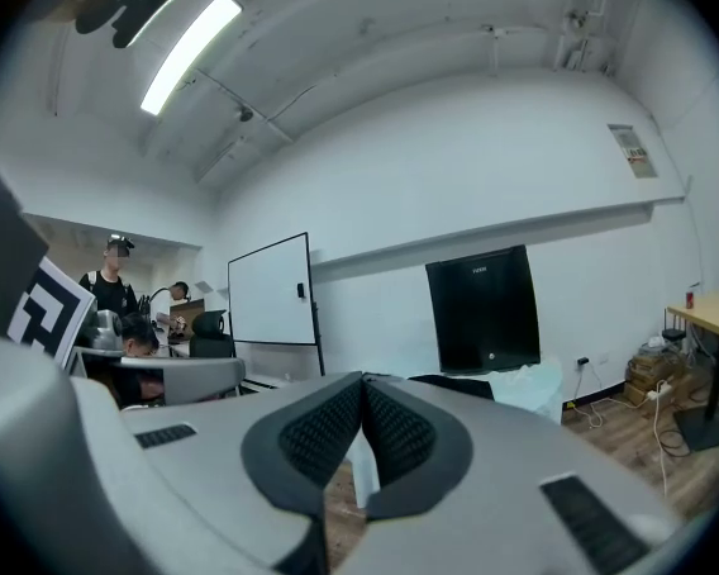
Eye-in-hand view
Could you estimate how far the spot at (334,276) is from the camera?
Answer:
About 170 centimetres.
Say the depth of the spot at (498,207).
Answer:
About 103 centimetres.
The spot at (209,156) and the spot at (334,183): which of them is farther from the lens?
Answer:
The spot at (209,156).
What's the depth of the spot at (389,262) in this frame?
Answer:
About 149 centimetres.
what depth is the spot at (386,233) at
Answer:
About 135 centimetres.
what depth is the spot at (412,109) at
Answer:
About 127 centimetres.
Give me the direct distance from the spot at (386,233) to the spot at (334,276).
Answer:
About 62 centimetres.
